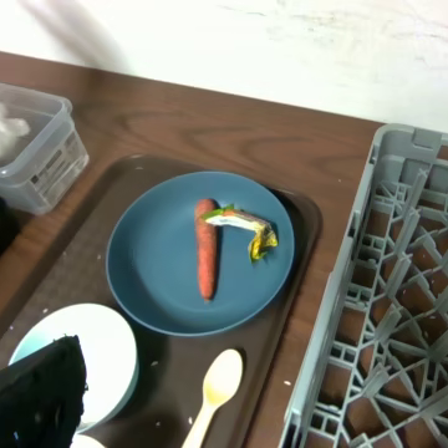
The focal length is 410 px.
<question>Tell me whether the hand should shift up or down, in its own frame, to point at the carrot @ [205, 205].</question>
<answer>Down</answer>
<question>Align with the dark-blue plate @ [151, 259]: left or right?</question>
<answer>Left</answer>
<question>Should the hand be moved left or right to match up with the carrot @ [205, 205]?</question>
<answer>Left</answer>
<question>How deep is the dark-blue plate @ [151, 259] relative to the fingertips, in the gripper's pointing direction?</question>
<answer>33.8 cm</answer>
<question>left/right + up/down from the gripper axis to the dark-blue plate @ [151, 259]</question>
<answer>Left 14.1 cm and down 16.4 cm</answer>
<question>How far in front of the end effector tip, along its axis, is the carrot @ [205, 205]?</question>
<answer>38.0 cm</answer>
